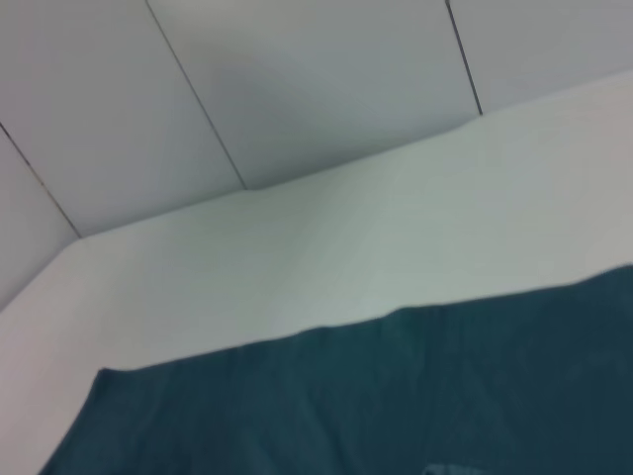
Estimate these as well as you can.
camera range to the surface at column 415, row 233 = 0.635 m
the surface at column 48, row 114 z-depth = 0.990 m
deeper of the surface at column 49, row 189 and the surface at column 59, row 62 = the surface at column 49, row 189
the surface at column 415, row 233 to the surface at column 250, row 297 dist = 0.196 m
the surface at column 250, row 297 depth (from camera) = 0.669 m
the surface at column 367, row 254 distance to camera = 0.639 m
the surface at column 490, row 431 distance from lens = 0.383 m
